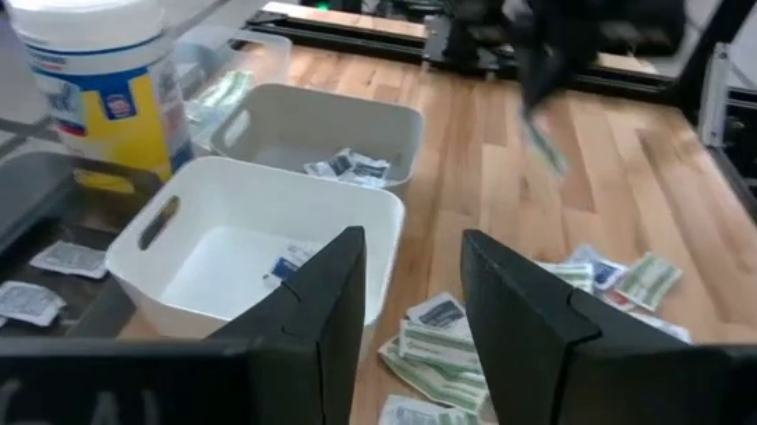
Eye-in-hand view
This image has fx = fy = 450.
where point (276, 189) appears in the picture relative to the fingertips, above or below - above
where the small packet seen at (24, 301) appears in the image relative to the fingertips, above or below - below
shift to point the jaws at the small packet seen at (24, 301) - 29 centimeters to the left and 16 centimeters down
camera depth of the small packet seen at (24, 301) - 35 centimeters
